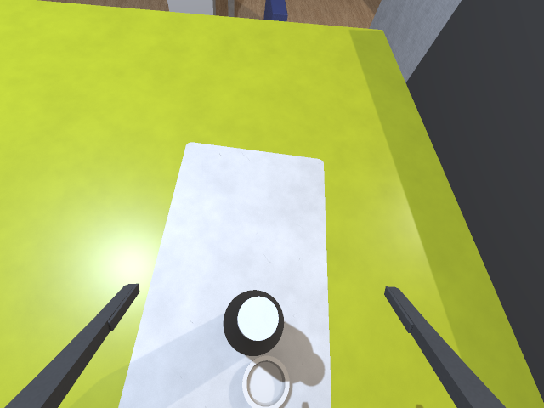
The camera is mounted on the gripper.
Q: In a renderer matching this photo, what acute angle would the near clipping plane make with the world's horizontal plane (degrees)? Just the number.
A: 28
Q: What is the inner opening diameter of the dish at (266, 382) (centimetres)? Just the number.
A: 4.2
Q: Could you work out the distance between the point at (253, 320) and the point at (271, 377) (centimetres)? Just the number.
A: 15.1
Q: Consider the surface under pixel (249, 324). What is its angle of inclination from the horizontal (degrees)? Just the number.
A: 0
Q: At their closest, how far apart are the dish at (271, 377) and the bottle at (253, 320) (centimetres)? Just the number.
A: 0.7
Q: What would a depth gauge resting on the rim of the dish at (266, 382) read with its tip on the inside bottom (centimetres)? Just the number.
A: 0.9
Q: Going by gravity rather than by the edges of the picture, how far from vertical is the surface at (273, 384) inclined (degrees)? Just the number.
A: 90
